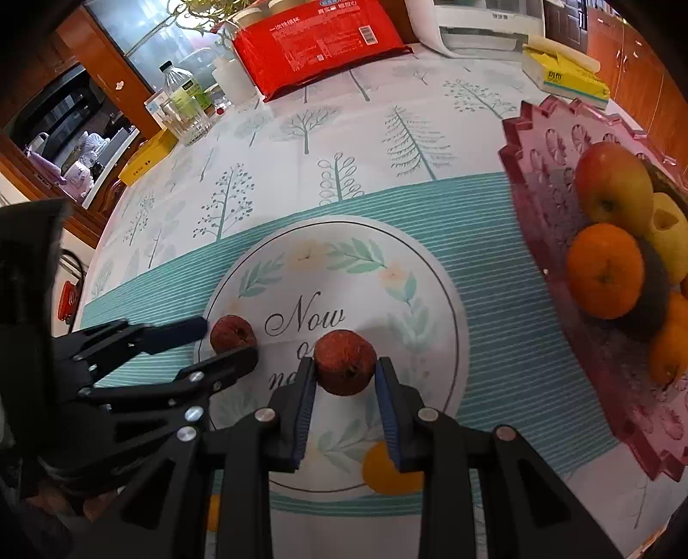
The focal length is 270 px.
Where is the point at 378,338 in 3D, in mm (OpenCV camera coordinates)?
(20, 25, 155)

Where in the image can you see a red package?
[318, 43]

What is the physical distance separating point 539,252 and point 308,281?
0.475ft

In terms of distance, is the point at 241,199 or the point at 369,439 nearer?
the point at 369,439

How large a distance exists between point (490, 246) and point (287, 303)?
0.146 meters

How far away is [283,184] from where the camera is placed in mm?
237

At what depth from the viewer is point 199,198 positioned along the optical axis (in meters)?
0.282

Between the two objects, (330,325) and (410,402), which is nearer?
(410,402)

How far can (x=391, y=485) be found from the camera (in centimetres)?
10.0

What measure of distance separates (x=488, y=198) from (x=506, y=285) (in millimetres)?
73

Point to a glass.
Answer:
[186,115]

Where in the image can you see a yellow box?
(563, 72)

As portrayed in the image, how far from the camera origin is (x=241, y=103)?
41.2 centimetres

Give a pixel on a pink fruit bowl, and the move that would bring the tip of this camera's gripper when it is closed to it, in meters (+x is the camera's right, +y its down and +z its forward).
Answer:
(546, 171), offset (0.132, -0.119, -0.008)

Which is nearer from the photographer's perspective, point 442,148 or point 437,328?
point 437,328

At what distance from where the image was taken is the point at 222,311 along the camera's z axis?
0.197m

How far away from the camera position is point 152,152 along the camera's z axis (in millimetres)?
413

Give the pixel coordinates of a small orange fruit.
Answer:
(389,471)

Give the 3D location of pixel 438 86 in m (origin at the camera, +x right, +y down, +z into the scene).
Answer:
(0.125, -0.281, 0.252)

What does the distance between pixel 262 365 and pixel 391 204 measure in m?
0.151

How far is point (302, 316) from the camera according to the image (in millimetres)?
175

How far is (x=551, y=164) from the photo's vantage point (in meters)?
0.123
